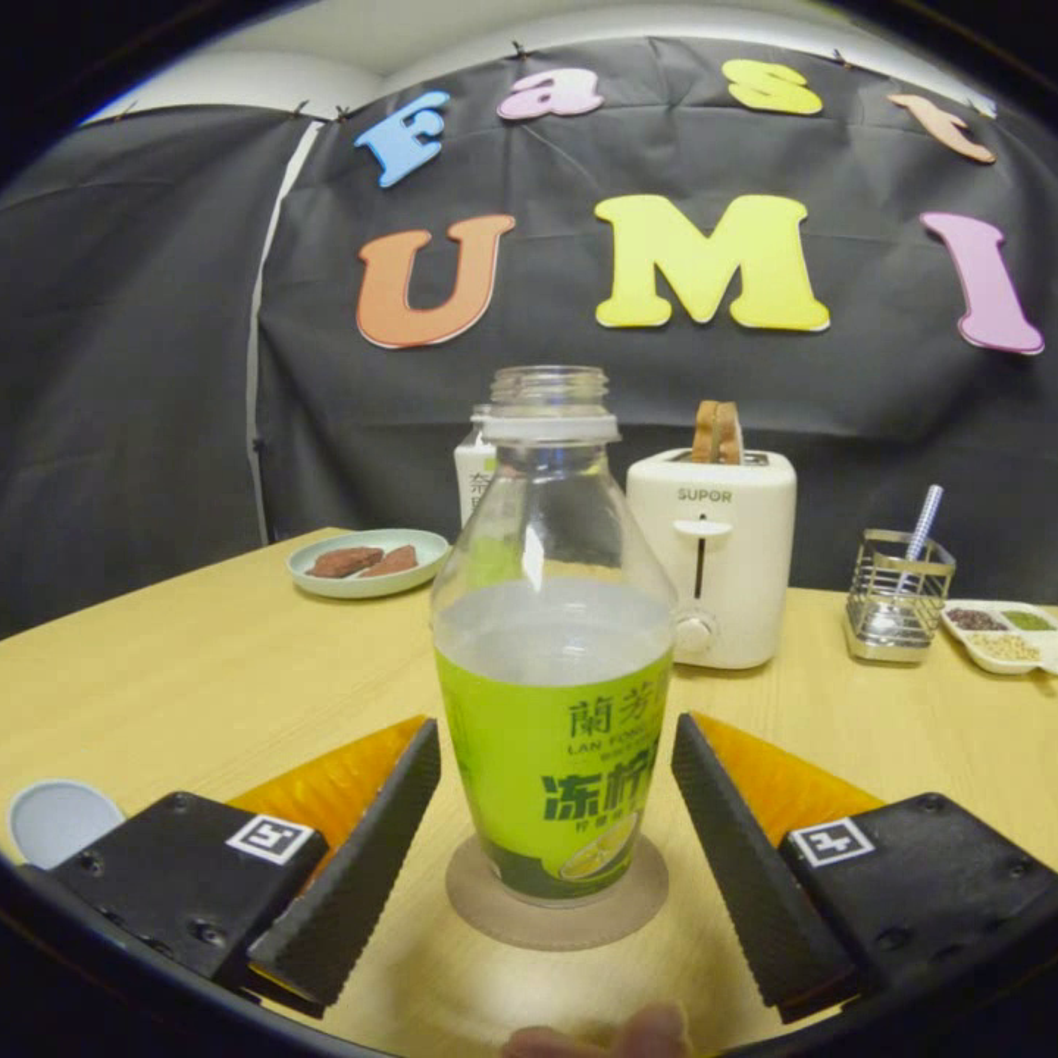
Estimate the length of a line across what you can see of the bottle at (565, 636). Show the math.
Real span ≈ 5.6 cm
Edges: (434, 636), (670, 636)
Apparent span = 670 - 434 = 236 px
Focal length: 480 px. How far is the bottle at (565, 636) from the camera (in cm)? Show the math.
Distance = focal length * real span / apparent span = 480 * 5.6 / 236 = 11.4 cm
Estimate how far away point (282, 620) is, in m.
0.409
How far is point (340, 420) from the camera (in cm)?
73.4
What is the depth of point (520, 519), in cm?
10.9
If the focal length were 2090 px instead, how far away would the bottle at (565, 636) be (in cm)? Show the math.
Distance = focal length * real span / apparent span = 2090 * 5.6 / 236 = 49.6 cm
